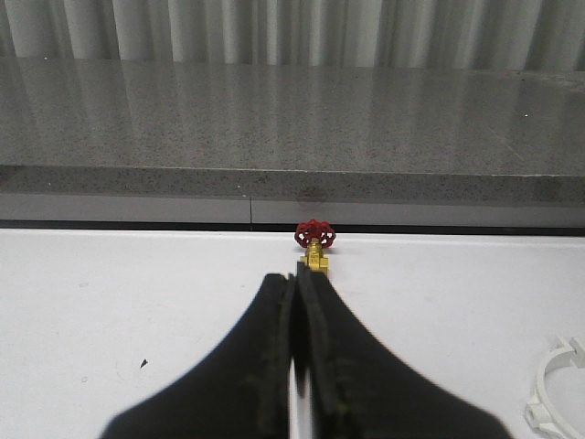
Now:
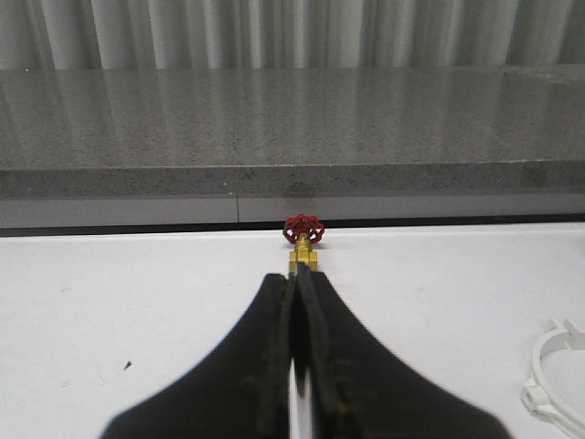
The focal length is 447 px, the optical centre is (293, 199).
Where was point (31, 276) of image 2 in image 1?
[50, 270]
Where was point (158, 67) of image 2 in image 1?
[175, 59]
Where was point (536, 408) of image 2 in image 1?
[538, 425]
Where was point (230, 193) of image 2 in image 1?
[244, 195]
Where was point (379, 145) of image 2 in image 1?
[393, 153]
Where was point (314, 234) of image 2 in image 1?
[326, 239]
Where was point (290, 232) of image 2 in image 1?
[301, 236]
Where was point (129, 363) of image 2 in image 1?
[145, 361]
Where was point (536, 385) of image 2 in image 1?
[538, 403]
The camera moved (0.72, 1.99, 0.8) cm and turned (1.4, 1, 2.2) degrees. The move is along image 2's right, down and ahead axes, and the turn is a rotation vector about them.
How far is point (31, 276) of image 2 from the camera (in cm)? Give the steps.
Match in image 1: (50, 270)
Lens distortion: small
Without the rotation = (50, 270) rotated by (-1.4, -1, -2.2) degrees = (42, 292)
Disparity in y = 292 − 276 = 16 px
Pixels from centre = 292 − 199 = 93 px
Depth = (focal length × move down − pixels from centre × move ahead) / disparity = (447 × 1.99 − 93 × 0.8) / 16 = (889.53 − 74.4) / 16 = 815.13 / 16 = 50.9 cm
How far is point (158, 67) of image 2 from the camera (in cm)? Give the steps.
Match in image 1: (175, 59)
Lens distortion: small
Without the rotation = (175, 59) rotated by (-1.4, -1, -2.2) degrees = (162, 75)
Disparity in y = 75 − 67 = 8 px, too small to triangulate
Depth ≈ 110.7 cm
